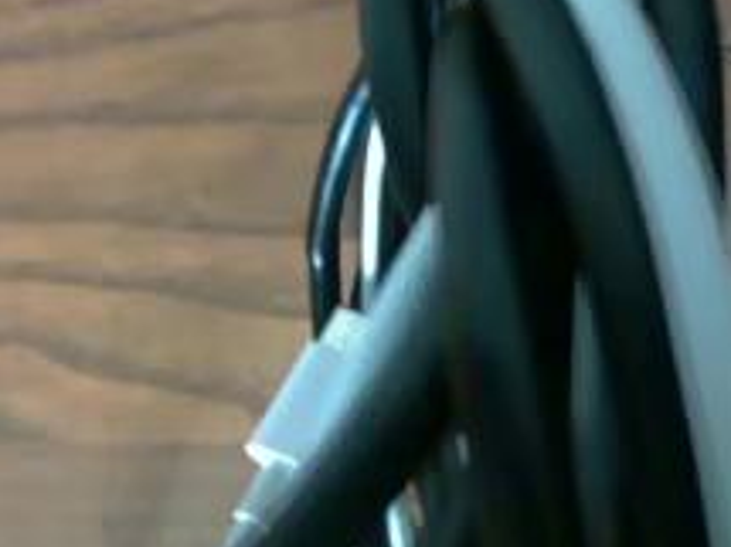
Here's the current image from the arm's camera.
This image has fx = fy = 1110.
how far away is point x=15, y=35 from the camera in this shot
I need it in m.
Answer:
0.210
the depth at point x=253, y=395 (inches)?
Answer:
7.8
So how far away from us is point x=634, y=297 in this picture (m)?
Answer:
0.074
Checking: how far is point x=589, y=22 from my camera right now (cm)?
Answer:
8.3
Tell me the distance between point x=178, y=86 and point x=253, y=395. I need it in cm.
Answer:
5.3
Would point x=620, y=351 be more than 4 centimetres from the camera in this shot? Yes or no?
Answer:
Yes.
